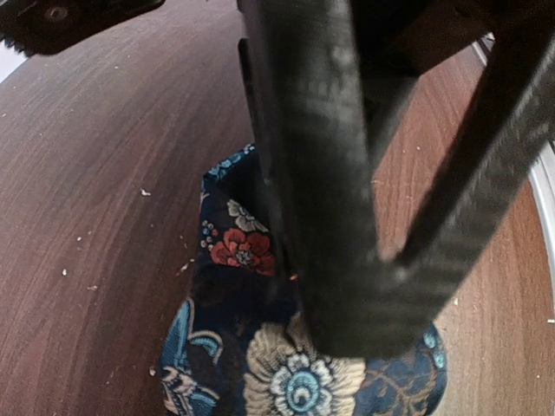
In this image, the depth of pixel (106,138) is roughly 0.185 meters.
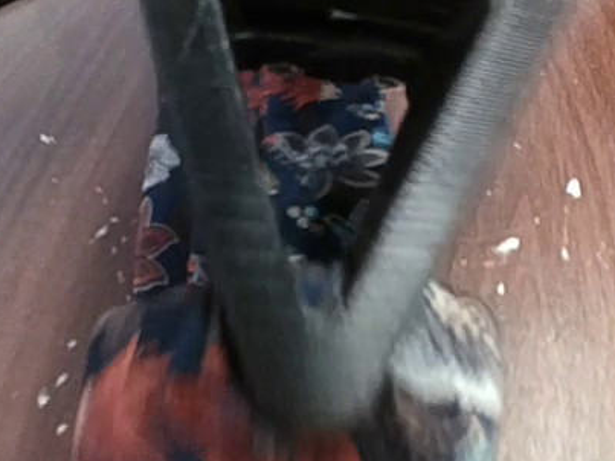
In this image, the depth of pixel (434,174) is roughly 0.060 meters.
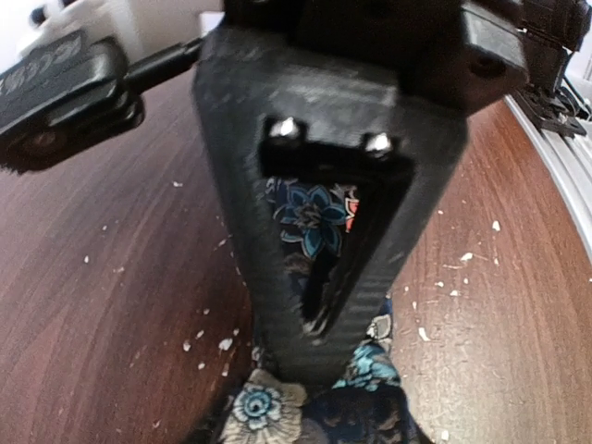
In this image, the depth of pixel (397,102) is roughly 0.062 meters.
